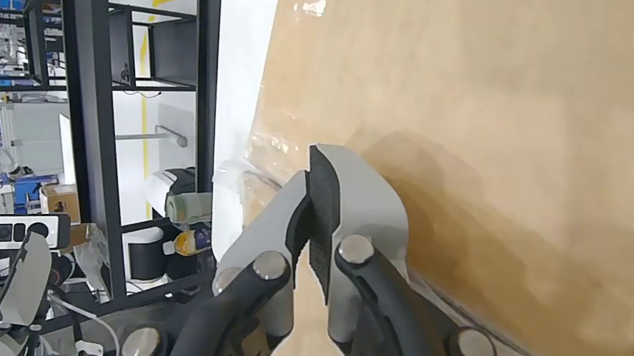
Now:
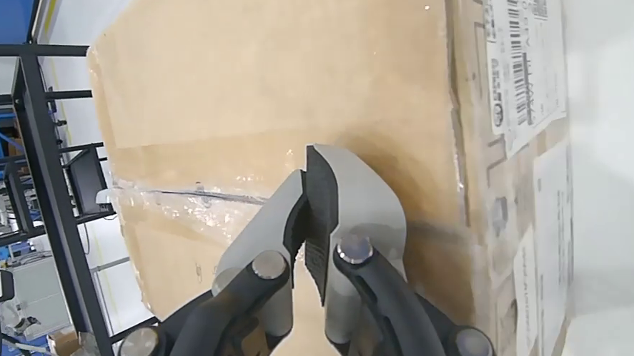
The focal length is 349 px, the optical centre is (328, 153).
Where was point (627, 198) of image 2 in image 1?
out of view
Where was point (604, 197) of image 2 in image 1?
out of view
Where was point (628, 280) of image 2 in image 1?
out of view
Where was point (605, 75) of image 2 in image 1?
out of view
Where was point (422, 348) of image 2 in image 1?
on the gripper
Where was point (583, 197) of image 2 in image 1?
out of view
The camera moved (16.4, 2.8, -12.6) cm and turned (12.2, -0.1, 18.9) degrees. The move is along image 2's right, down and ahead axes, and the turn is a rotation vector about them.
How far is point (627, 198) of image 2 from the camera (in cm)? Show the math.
In image 1: out of view, so can't triangulate
Depth ~ 19.2 cm
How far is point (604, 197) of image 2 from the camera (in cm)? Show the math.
In image 1: out of view, so can't triangulate
Depth ~ 20.0 cm
